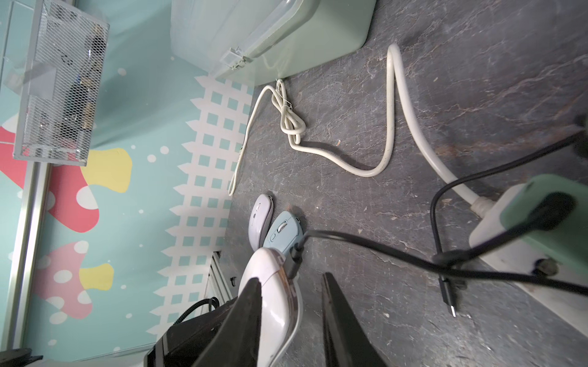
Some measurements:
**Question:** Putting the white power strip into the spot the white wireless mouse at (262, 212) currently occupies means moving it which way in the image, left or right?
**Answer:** Left

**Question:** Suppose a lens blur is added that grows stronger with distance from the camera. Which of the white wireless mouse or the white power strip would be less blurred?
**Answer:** The white power strip

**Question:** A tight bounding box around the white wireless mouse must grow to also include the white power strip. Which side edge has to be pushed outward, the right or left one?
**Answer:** Right

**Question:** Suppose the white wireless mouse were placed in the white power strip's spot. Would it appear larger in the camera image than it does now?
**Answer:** Yes

